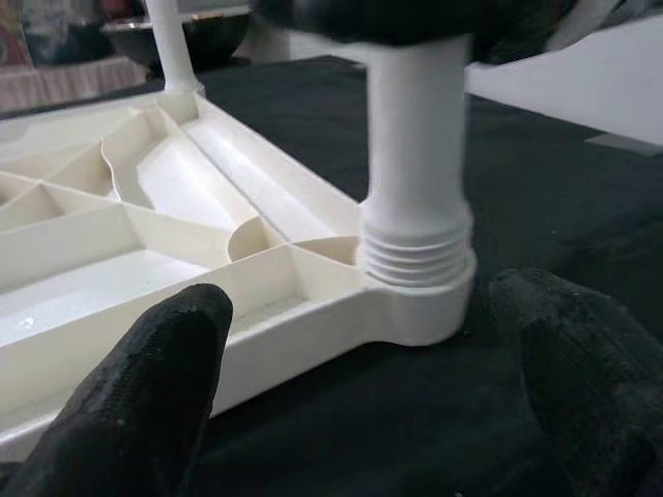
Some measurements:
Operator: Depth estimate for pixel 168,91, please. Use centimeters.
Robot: 52.9 cm
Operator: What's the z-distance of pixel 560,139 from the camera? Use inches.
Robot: 17.8 in
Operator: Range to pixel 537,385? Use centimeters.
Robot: 8.0 cm
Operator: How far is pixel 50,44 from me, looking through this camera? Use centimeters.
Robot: 110.2 cm
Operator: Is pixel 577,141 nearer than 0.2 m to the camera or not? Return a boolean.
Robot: False
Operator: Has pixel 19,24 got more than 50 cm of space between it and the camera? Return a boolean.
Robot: True
